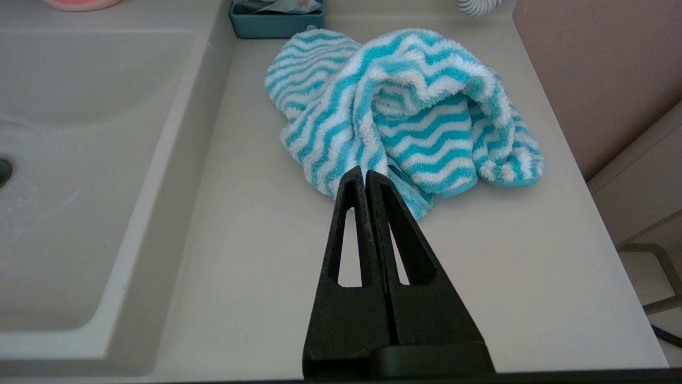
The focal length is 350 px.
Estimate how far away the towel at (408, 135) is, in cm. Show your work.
Real size ~ 14.4 cm
Edges: (378, 37), (430, 208)
Size in the image = sqrt((430 - 378)**2 + (208 - 37)**2) = 179 px
Distance = focal length * real size / size in the image = 350 * 14.4 / 179 = 28.2 cm
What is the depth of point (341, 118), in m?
0.267
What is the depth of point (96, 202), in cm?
36.4
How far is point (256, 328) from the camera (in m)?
0.259
